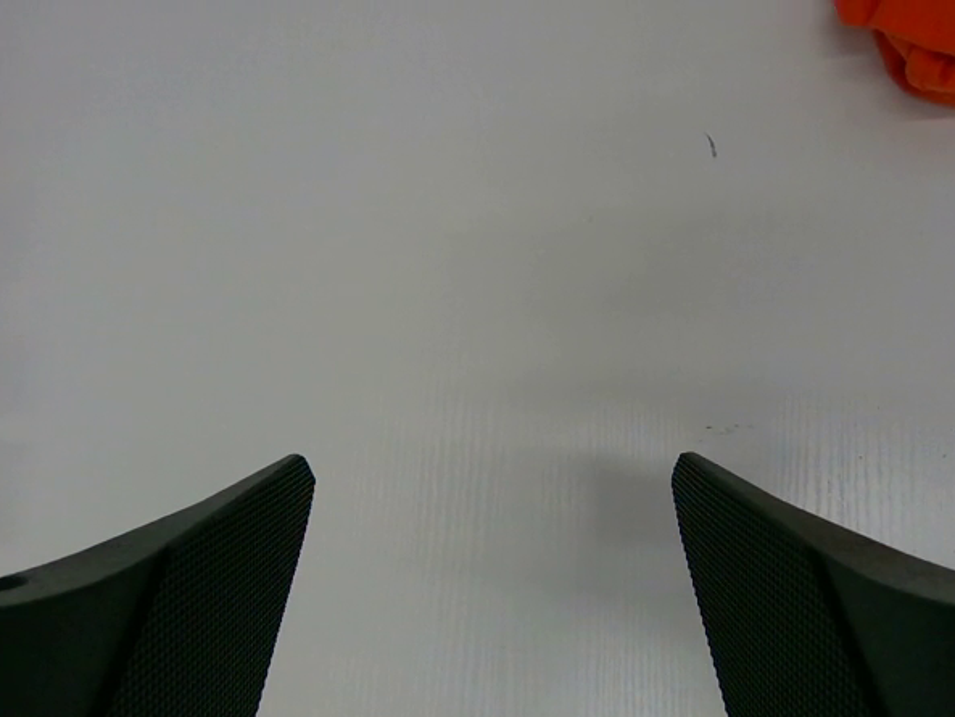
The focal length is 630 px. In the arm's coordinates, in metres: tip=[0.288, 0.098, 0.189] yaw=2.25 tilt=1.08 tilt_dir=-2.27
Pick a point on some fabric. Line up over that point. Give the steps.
Fabric: pixel (941, 47)
Spot straight below the gripper: (608, 486)
Offset right in the image ≈ 0.148 m
Offset up in the image ≈ 0.175 m
Image right, in the arm's axes = (cos(yaw), sin(yaw)) = (cos(2.25), sin(2.25)) = (-0.628, 0.778)
Image up, in the arm's axes = (-sin(yaw), cos(yaw)) = (-0.778, -0.628)
Move = offset right × image right + offset up × image up = 0.148 × (-0.628, 0.778) + 0.175 × (-0.778, -0.628) = (-0.229, 0.005) m
Goal = tip + move = (0.288, 0.098) + (-0.229, 0.005) = (0.059, 0.103) m
Length of the move = √((-0.229)² + 0.005²) = 0.229 m
Lined up to begin with (within 0.02 m)? 0.229 ≥ 0.02, so no
